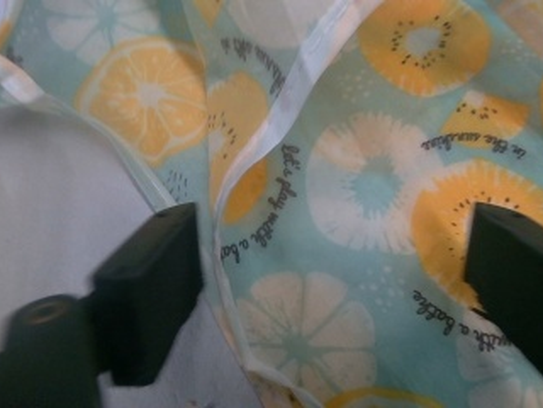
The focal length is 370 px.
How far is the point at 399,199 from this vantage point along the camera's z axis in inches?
4.47

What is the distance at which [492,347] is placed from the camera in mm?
90

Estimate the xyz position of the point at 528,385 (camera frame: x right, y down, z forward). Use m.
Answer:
(0.060, 0.043, 0.082)

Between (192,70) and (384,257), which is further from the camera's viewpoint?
(192,70)

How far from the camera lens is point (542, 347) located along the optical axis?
65 millimetres

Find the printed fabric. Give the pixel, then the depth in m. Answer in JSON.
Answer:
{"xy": [365, 186], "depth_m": 0.116}

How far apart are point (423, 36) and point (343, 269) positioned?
88 mm

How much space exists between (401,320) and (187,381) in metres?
0.061

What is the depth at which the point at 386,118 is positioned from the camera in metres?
0.124

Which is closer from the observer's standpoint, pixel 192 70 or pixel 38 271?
pixel 38 271

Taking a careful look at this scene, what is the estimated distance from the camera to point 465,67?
0.408 feet

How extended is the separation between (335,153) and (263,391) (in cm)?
6.7

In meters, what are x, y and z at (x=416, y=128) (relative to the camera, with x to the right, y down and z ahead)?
(0.049, -0.026, 0.121)

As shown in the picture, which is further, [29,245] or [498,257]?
[29,245]

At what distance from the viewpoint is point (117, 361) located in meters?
0.068

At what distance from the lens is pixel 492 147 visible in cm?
11.8

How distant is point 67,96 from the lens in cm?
13.9

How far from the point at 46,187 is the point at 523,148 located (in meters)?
0.161

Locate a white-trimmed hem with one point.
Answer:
(280, 128)
